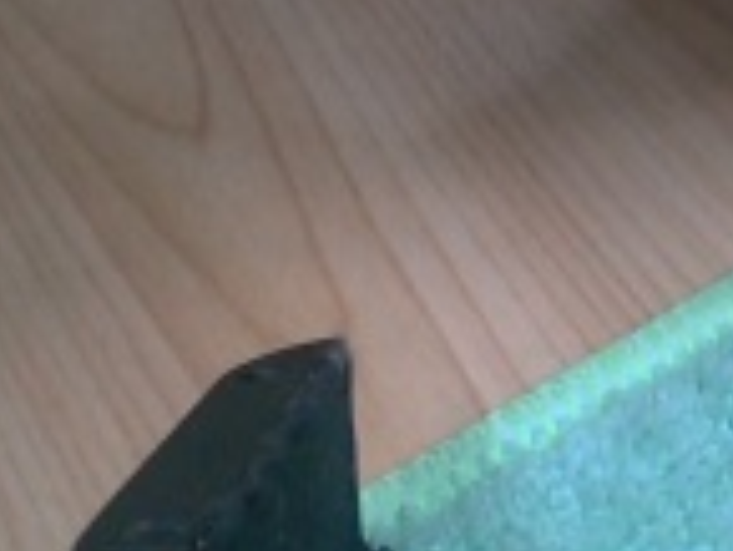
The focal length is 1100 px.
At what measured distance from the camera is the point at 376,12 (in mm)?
150

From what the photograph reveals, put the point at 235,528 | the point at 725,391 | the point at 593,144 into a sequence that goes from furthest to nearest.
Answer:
the point at 593,144
the point at 725,391
the point at 235,528

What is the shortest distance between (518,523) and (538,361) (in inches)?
0.72

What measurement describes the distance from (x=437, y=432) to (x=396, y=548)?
0.013m

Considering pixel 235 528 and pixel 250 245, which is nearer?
pixel 235 528

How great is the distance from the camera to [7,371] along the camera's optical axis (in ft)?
0.422

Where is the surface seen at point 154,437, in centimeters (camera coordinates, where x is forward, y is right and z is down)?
(12.0, -2.1, 1.7)

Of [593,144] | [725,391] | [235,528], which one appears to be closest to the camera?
[235,528]

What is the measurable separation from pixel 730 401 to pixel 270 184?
6.0 cm

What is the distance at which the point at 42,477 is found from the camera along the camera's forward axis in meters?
0.121

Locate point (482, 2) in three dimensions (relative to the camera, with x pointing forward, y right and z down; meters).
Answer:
(0.148, 0.016, -0.036)

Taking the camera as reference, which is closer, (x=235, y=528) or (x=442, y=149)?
(x=235, y=528)

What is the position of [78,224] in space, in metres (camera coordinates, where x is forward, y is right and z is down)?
(0.139, -0.033, -0.006)

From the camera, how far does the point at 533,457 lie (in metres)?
0.111

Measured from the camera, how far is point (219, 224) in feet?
0.442

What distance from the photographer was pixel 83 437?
0.401 ft

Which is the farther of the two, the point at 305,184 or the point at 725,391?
the point at 305,184

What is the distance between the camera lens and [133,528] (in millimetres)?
68

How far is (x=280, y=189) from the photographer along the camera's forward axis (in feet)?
0.447

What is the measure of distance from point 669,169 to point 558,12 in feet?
0.097

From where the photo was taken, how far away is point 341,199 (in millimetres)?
134

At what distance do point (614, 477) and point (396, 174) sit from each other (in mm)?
47

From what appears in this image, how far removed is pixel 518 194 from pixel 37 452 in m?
0.059
